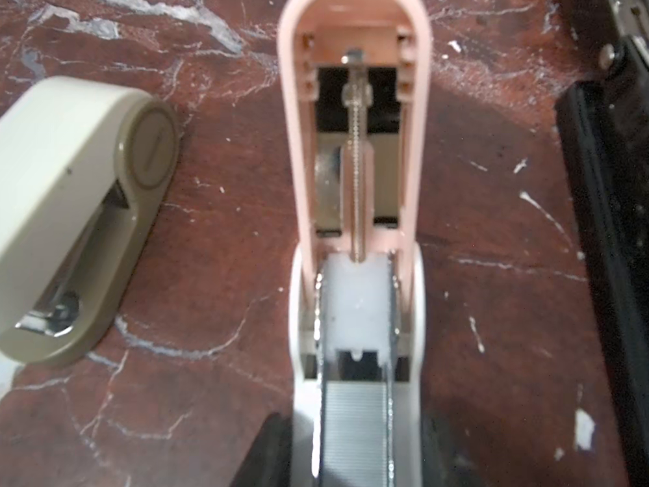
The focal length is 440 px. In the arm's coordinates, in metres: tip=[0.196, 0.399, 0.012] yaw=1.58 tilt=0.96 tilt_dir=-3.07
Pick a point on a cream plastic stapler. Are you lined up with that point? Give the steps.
Cream plastic stapler: pixel (8, 263)
Going straight down, the gripper lands at: (344, 434)
Gap right in the image ≈ -0.061 m
Gap up in the image ≈ 0.028 m
Image right, in the arm's axes = (cos(yaw), sin(yaw)) = (cos(1.58), sin(1.58)) = (-0.009, 1.000)
Image up, in the arm's axes = (-sin(yaw), cos(yaw)) = (-1.000, -0.009)
Move = gap right × image right + gap up × image up = -0.061 × (-0.009, 1.000) + 0.028 × (-1.000, -0.009) = (-0.027, -0.061) m
Target = tip + move = (0.196, 0.399) + (-0.027, -0.061) = (0.169, 0.338) m
Length of the move = √((-0.027)² + (-0.061)²) = 0.067 m
Lined up (within 0.02 m)? 0.067 ≥ 0.02, so no
